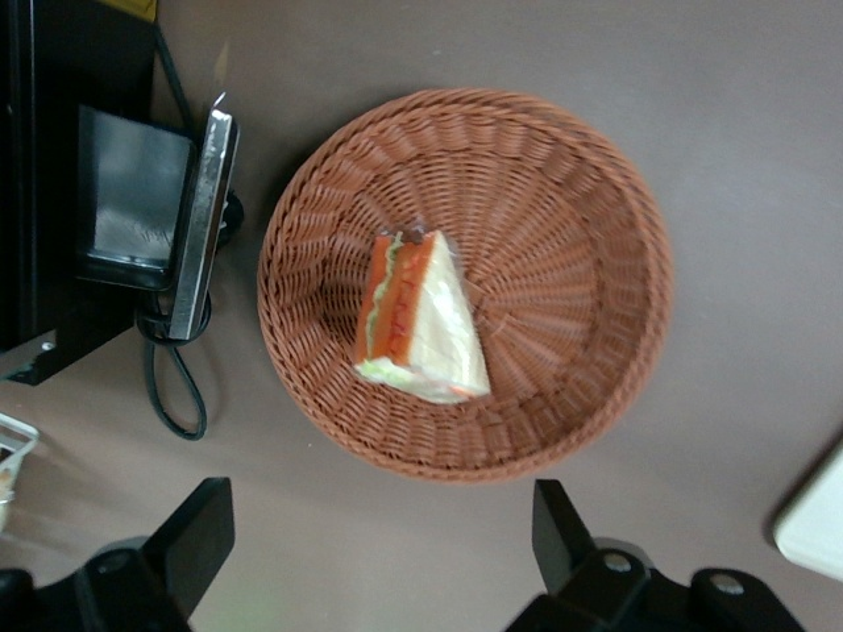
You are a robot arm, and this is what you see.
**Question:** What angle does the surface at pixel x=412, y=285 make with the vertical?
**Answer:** 23 deg

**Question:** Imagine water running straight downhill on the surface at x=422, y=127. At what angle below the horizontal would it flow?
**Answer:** 58 deg

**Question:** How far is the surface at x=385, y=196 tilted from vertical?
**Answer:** 83 deg

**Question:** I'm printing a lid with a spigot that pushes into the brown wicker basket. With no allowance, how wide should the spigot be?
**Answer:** 27.1 cm

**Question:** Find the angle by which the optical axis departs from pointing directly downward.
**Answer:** 20 deg

